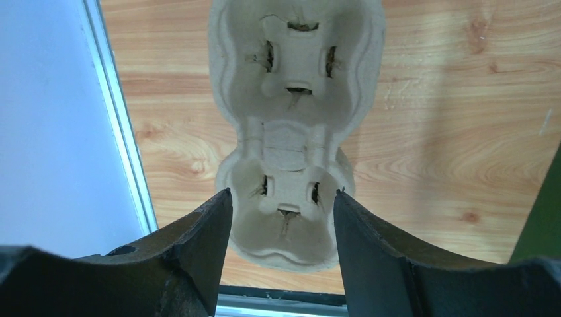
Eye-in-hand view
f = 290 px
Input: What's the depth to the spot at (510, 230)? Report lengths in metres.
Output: It's about 0.280 metres away.
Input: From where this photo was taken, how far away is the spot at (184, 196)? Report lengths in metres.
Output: The camera is 0.326 metres from the spot at (184, 196).
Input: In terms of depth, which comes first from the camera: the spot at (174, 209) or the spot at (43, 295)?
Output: The spot at (43, 295) is nearer the lens.
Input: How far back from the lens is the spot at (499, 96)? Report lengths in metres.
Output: Approximately 0.236 metres.
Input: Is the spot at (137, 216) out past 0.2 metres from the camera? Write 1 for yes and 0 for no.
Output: 1
